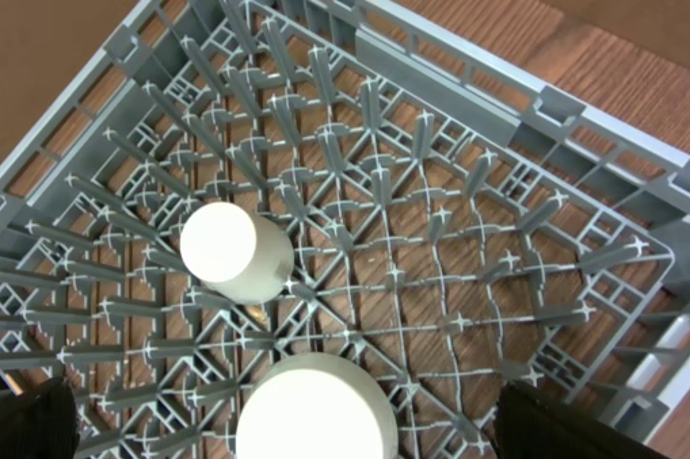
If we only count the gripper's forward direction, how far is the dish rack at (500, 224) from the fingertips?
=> Around 273 millimetres to go.
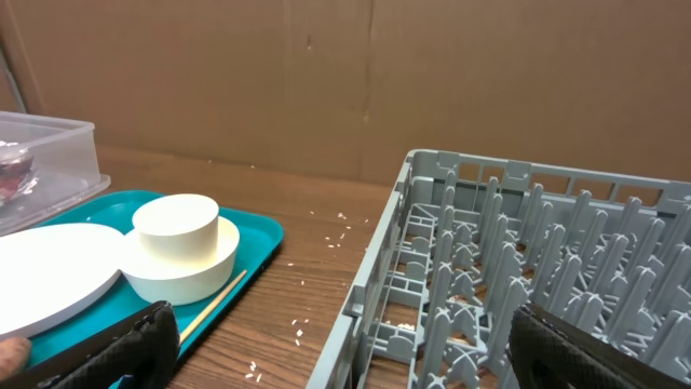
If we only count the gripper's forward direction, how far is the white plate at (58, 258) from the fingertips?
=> Around 253 millimetres to go.
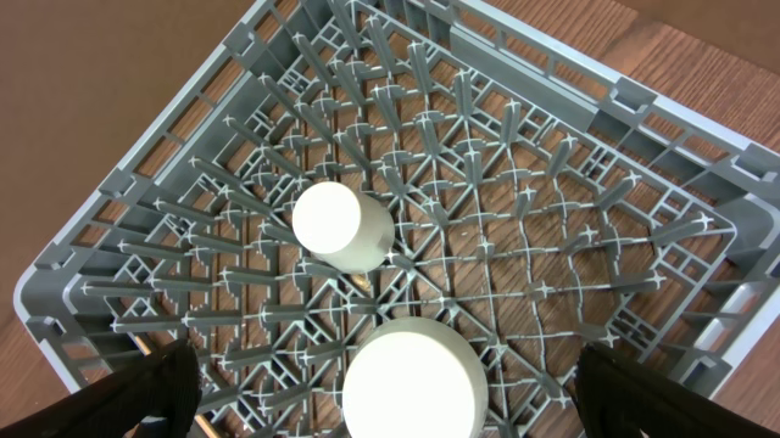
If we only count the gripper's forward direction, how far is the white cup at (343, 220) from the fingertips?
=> Around 204 millimetres to go.
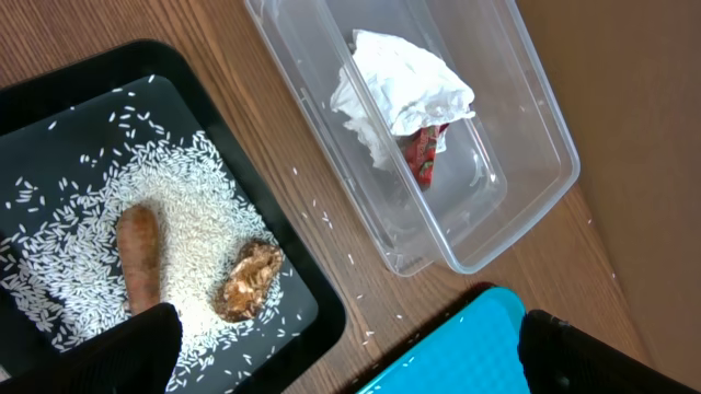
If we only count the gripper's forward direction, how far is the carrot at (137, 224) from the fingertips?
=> Around 141 millimetres to go.
